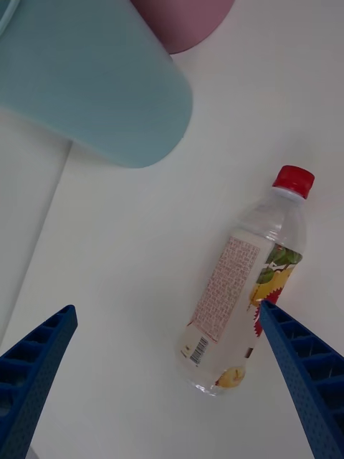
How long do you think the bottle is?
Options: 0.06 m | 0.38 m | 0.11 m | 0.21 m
0.21 m

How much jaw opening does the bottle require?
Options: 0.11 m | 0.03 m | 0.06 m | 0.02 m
0.06 m

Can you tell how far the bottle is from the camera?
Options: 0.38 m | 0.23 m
0.23 m

